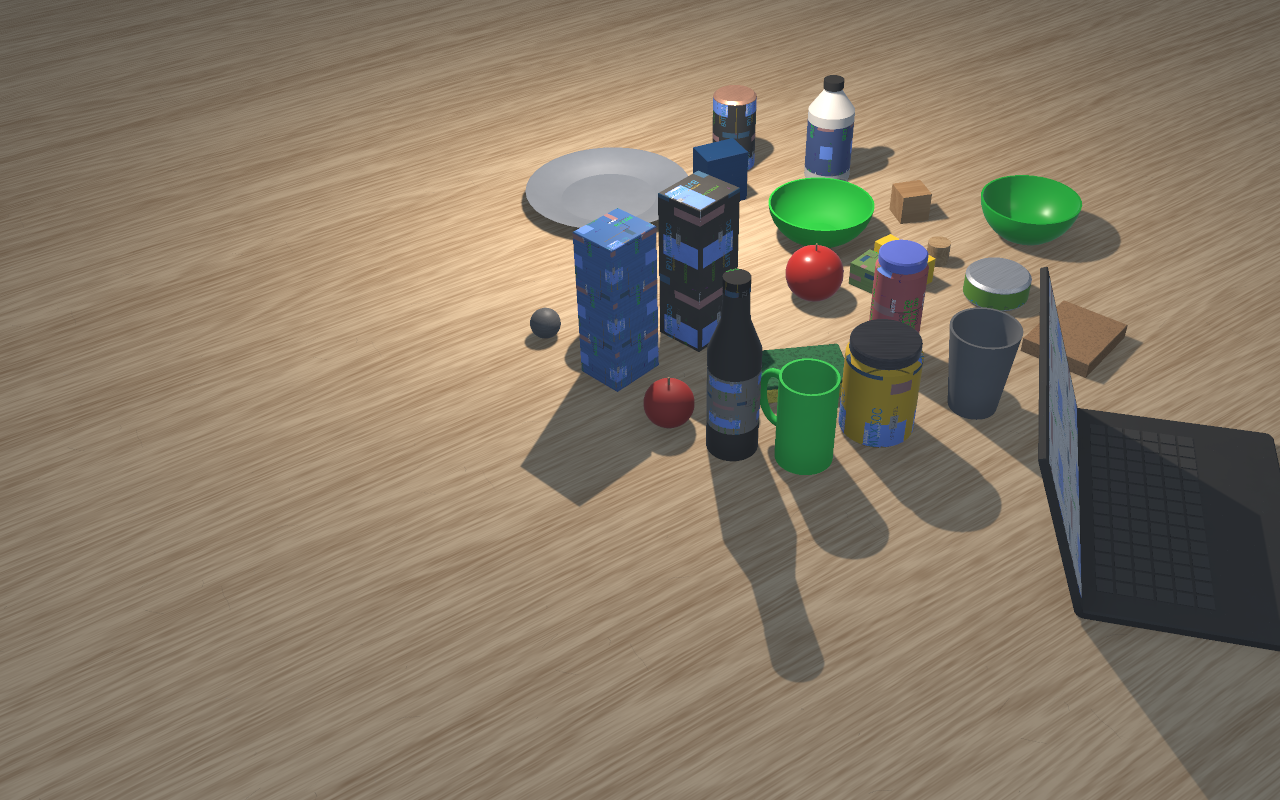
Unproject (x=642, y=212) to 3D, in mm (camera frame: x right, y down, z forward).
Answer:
(4, -278, 1838)

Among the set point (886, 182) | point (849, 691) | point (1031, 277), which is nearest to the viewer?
point (849, 691)

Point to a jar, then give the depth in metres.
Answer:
(881, 383), 1.358 metres

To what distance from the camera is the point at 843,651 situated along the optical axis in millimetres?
1195

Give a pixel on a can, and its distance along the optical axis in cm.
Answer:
(997, 284), 161.4 cm

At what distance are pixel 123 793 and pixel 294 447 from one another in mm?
463

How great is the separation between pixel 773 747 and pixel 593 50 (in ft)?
5.084

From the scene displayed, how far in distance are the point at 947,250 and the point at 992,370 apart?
345 mm

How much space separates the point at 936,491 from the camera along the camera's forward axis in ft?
4.478

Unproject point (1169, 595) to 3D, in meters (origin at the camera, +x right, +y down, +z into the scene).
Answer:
(0.522, 0.193, 1.223)

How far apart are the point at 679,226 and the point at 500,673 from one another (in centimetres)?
58.4

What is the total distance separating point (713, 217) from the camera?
1.469 meters

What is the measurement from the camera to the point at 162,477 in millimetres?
1413

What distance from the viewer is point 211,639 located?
1.225 meters

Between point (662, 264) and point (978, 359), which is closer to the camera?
point (978, 359)

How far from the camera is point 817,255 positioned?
161.4cm

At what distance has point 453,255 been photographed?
176.6 centimetres

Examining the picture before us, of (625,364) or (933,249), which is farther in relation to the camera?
(933,249)

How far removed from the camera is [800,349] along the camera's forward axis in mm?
1528
